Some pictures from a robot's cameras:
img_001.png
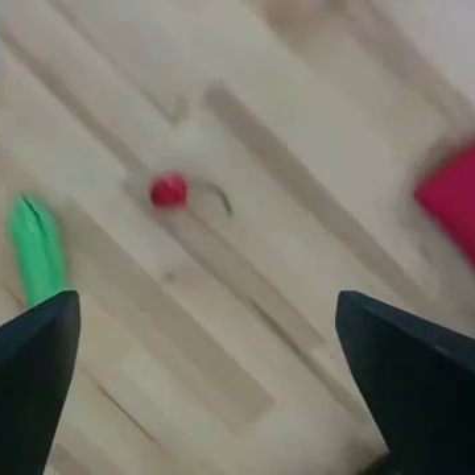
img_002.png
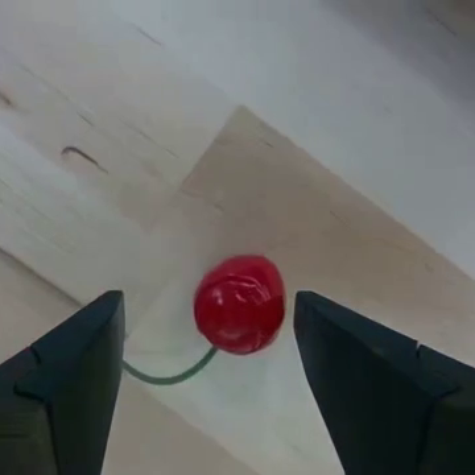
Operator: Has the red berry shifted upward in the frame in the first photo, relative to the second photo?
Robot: yes
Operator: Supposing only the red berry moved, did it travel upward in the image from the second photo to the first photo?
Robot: yes
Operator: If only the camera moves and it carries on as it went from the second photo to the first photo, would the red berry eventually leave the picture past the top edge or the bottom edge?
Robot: the top edge
